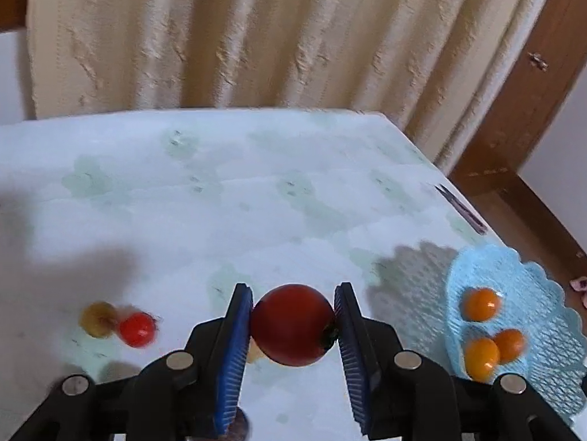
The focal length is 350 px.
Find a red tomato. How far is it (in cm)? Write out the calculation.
Location: (292, 322)
Edge pixels: (264, 295), (323, 354)
Size in the image = √((323 - 264)² + (354 - 295)²) = 83 px
Real size ≈ 2.8 cm
Distance from the camera = focal length · real size / size in the image = 350 · 2.8 / 83 = 11.8 cm
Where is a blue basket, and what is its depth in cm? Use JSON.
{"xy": [553, 364], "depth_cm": 28.1}
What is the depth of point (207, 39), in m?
0.570
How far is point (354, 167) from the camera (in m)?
0.467
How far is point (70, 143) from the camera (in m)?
0.330
